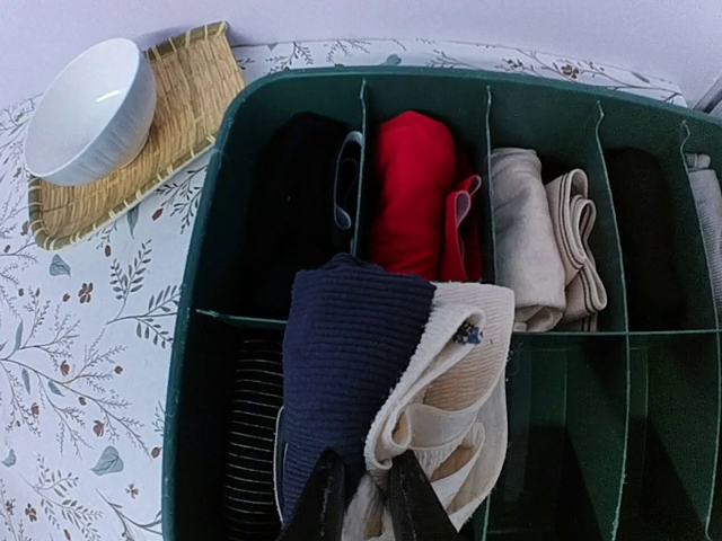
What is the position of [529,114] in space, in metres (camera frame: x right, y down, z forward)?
(0.084, -0.077, 0.170)

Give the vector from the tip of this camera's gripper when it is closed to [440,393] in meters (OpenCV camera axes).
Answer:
(0.019, -0.020, 0.001)

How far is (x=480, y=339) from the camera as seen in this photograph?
9.3cm

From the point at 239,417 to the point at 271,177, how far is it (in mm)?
115

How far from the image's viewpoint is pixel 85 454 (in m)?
0.20

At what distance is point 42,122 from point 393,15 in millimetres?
291

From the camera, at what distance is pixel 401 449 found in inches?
3.15

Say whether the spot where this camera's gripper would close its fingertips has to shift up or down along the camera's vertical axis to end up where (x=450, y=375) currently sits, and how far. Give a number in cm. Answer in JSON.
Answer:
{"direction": "up", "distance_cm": 2.4}

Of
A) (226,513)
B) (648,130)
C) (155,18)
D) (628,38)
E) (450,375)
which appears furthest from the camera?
(155,18)

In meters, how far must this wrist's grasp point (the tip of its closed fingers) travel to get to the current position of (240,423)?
0.08

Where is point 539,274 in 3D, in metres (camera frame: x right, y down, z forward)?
(0.076, 0.003, 0.154)

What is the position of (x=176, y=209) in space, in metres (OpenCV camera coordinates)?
(-0.133, -0.042, 0.250)

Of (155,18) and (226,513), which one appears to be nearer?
(226,513)

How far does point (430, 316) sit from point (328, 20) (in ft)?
0.91

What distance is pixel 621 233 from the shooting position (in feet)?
0.54

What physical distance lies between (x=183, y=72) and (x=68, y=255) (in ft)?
0.58

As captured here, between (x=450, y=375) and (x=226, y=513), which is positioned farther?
(x=226, y=513)

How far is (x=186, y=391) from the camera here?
0.432 feet

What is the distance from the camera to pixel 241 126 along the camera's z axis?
0.557 feet

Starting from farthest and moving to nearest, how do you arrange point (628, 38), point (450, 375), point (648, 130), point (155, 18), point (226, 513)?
point (155, 18), point (628, 38), point (648, 130), point (226, 513), point (450, 375)

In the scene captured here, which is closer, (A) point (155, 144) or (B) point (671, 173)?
(B) point (671, 173)

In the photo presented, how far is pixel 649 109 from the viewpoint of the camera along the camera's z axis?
0.491ft

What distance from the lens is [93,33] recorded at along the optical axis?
0.850ft

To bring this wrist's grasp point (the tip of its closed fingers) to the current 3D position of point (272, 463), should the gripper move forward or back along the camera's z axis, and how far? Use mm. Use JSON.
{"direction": "forward", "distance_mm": 52}

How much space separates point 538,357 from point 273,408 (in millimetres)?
143

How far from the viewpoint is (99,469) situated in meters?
0.20
